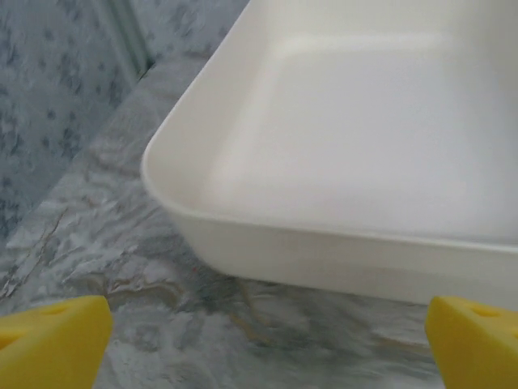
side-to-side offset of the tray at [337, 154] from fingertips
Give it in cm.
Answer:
The lateral shift required before the jaws line up with the tray at [337, 154] is 5.9 cm right.
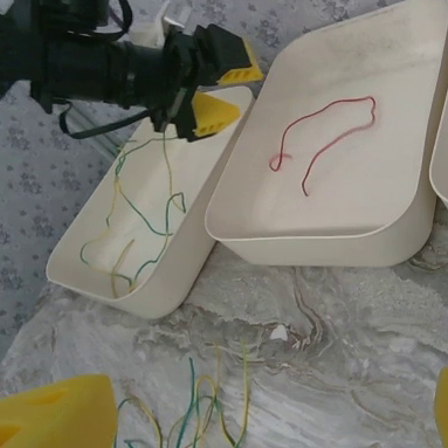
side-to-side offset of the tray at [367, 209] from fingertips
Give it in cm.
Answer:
The lateral shift required before the jaws line up with the tray at [367, 209] is 11.1 cm right.
